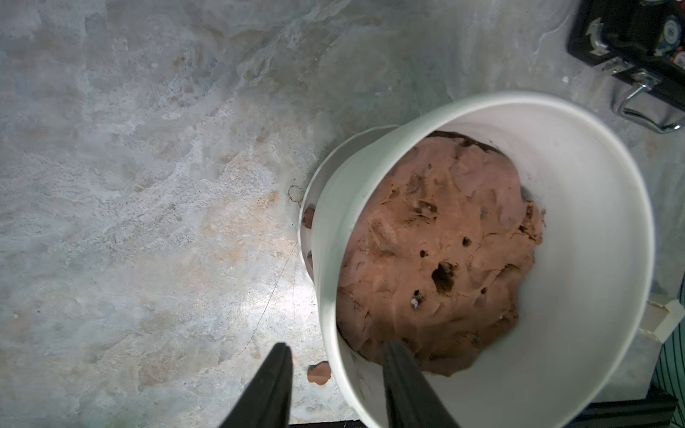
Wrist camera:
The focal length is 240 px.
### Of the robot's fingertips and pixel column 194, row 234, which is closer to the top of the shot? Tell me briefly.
Pixel column 194, row 234 is nearer the top of the shot than the robot's fingertips.

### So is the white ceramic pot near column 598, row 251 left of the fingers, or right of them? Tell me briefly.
right

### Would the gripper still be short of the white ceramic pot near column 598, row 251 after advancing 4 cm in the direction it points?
yes

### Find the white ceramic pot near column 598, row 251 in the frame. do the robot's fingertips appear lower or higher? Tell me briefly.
In the frame, the robot's fingertips appear lower than the white ceramic pot near column 598, row 251.

